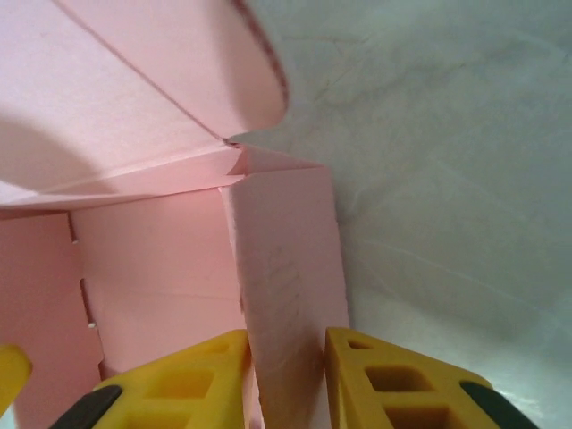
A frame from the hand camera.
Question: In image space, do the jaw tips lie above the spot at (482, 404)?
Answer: yes

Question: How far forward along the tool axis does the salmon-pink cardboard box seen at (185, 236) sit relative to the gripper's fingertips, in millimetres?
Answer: 53 millimetres

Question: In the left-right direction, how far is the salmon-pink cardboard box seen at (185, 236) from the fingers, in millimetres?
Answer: left 40 millimetres

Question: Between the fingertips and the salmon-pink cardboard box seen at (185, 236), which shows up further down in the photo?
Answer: the fingertips

